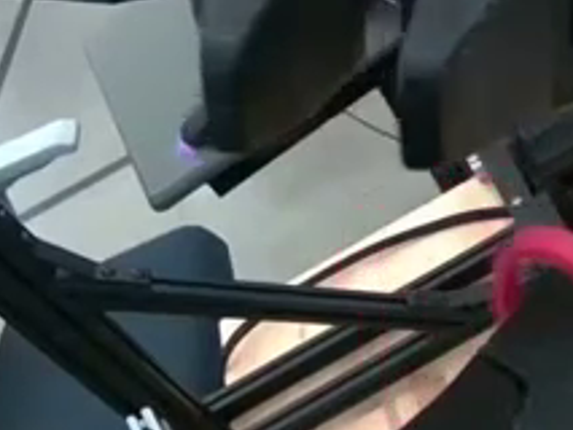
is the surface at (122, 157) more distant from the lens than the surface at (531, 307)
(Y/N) Y.
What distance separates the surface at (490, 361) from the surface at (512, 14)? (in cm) approx 3.9cm
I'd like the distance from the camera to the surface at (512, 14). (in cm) Roughly 9.1cm.
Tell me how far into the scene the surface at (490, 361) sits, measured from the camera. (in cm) About 7.3cm.
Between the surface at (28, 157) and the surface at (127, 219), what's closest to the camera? The surface at (28, 157) is closer.
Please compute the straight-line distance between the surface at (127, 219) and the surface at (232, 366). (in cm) Roughly 200.3cm in a straight line.
